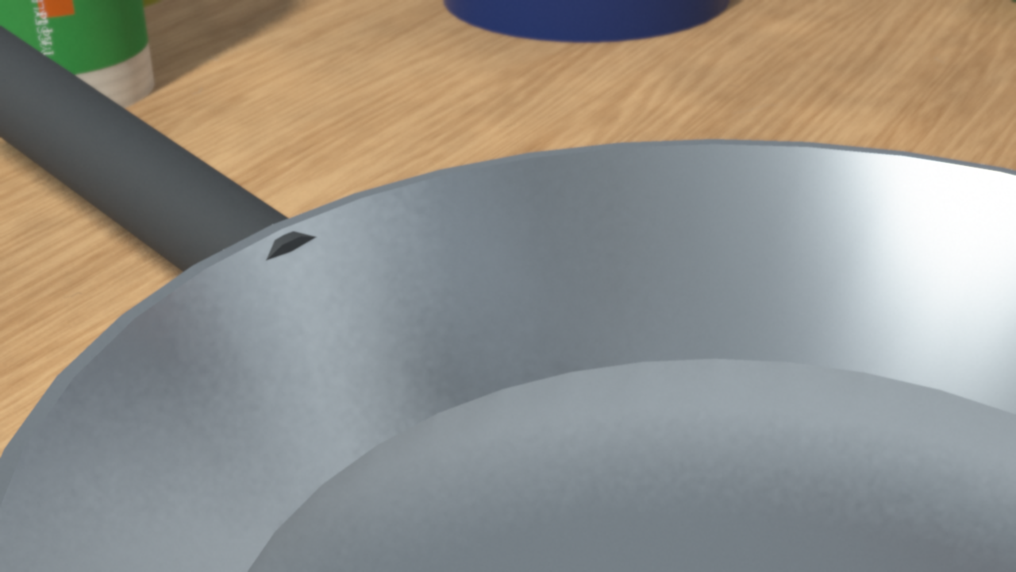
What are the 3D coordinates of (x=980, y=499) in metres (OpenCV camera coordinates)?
(0.090, 0.040, 0.274)

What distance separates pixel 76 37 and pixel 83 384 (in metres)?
0.234

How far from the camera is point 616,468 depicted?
0.284 m

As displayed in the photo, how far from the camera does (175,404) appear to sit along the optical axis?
0.258 meters

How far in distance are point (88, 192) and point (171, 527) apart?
0.315 ft

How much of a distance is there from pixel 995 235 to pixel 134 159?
0.597ft

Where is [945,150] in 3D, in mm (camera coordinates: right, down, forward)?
(129, -40, 427)

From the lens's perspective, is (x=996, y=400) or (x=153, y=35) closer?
(x=996, y=400)

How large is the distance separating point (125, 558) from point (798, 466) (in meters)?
0.129

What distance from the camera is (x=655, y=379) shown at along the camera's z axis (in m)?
0.313

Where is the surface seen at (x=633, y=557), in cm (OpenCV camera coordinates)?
(2.3, 4.9, 26.1)

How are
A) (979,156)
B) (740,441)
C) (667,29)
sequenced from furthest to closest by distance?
(667,29)
(979,156)
(740,441)

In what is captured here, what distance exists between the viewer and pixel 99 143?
309mm

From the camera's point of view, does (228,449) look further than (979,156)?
No

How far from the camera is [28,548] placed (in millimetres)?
210

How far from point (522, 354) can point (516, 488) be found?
41 mm

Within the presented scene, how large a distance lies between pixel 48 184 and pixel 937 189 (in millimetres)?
248

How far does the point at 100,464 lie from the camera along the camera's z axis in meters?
0.237

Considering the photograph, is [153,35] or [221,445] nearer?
[221,445]

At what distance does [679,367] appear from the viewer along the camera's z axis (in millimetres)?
317

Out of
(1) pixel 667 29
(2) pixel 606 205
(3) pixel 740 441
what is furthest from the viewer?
(1) pixel 667 29

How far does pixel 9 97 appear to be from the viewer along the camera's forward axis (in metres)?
0.325

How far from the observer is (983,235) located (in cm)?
30.6
